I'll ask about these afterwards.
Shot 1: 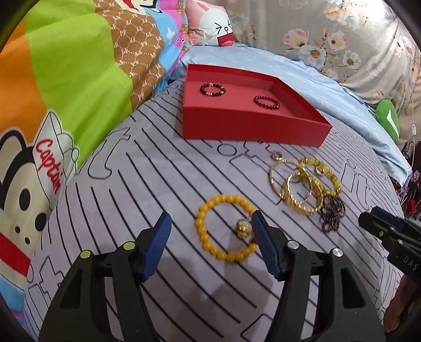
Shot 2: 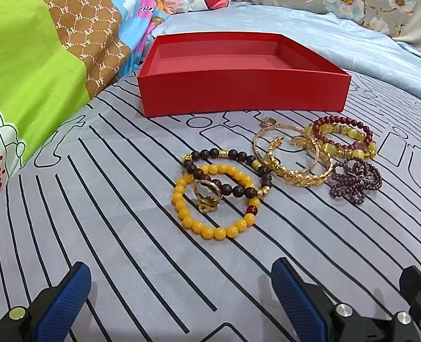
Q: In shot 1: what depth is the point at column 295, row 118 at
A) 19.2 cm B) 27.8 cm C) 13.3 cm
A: A) 19.2 cm
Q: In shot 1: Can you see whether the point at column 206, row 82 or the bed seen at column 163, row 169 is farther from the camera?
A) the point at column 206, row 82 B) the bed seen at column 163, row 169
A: A) the point at column 206, row 82
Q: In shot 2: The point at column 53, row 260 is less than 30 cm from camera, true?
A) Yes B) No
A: A) Yes
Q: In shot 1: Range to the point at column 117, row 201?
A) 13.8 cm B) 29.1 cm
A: A) 13.8 cm
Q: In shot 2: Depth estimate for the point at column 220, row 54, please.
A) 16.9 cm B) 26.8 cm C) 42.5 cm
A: C) 42.5 cm
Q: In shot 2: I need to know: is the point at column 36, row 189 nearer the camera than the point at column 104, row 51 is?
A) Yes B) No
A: A) Yes
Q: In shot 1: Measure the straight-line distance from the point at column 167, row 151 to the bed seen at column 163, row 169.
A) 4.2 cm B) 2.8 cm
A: B) 2.8 cm
